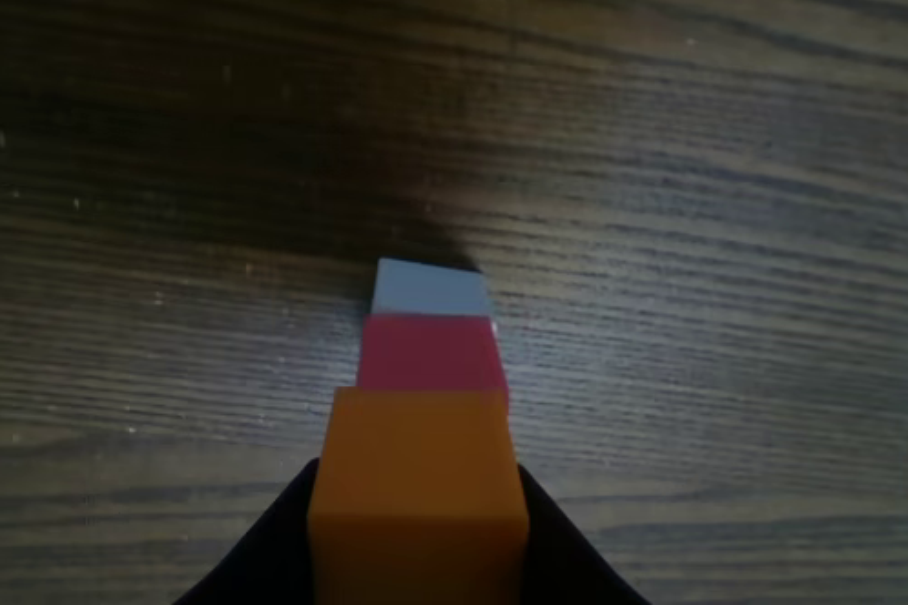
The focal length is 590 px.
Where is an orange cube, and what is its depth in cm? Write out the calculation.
Position in the image: (418, 523)
Endpoints: (312, 496), (522, 496)
Size in pixels = 522 - 312 = 210 px
Actual size ≈ 2.7 cm
Distance = focal length × actual size / size in pixels = 590 × 2.7 / 210 = 7.6 cm
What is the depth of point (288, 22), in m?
0.12
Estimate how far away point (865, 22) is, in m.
0.12
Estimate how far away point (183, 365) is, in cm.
15.3
